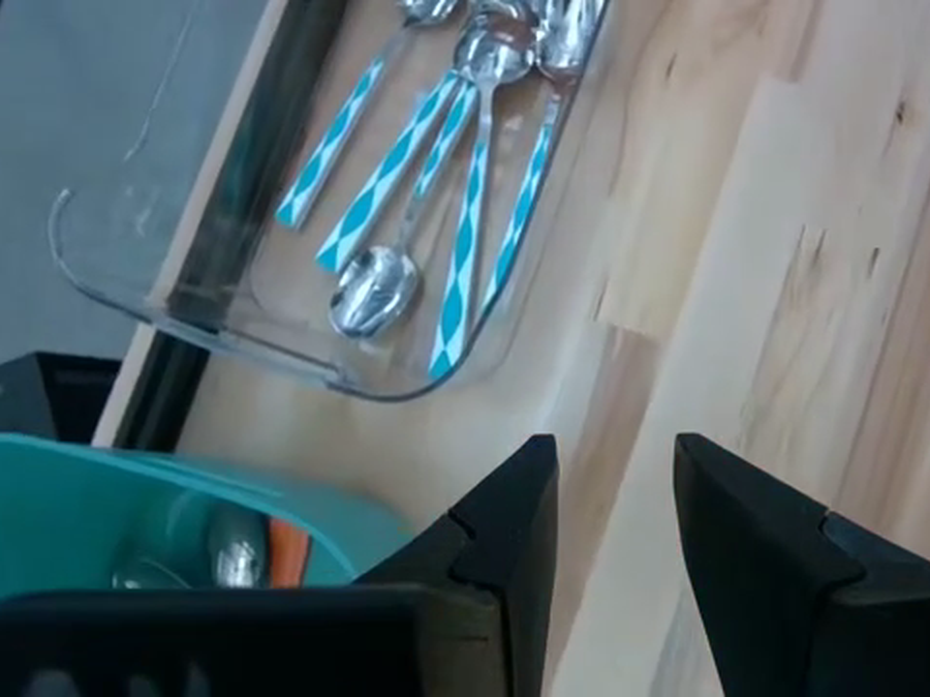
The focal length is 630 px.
Operator: In your own frame, how far and which ways do you need to move to touch the spoon at 495,57?
Robot: 43 millimetres left, then 90 millimetres up, then 252 millimetres forward
Operator: In tool terms, how much left/right and up/down until the tool tip points at the teal bin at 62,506?
Robot: 222 millimetres left, then 95 millimetres down
Operator: tcp to the teal bin along the approach axis, how far
Robot: 129 millimetres
